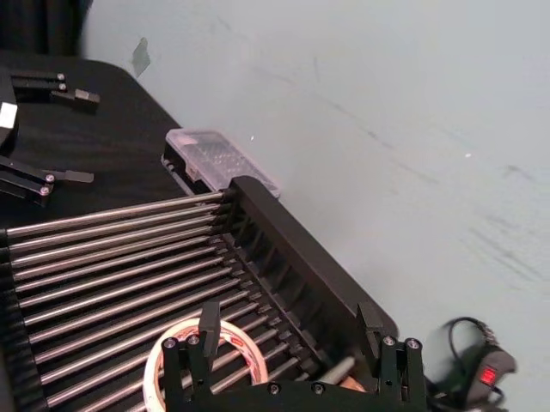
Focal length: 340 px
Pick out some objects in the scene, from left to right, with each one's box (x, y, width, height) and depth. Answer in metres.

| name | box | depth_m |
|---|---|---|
| black metal roller rack | [0, 177, 372, 235] | 0.276 |
| white tape roll | [143, 318, 125, 94] | 0.225 |
| clear plastic box | [166, 129, 114, 68] | 0.447 |

